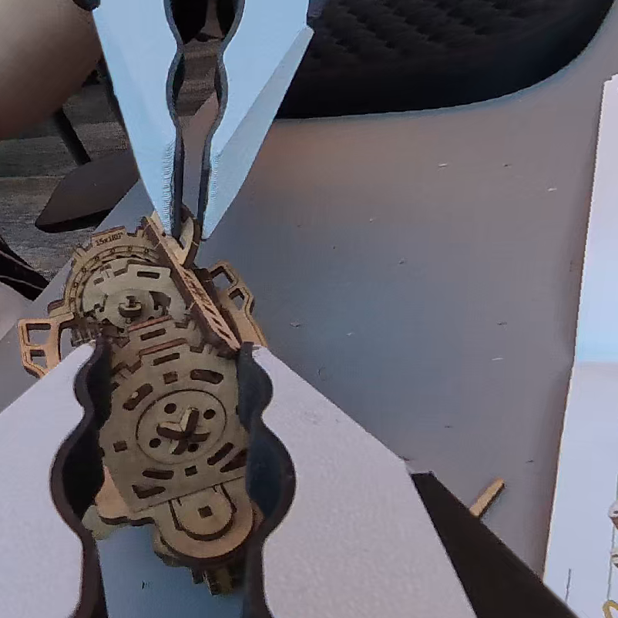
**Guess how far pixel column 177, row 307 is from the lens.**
172 millimeters

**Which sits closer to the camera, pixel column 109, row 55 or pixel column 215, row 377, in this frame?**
Pixel column 215, row 377

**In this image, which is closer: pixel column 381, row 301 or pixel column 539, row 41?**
Pixel column 381, row 301

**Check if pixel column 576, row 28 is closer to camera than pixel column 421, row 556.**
No

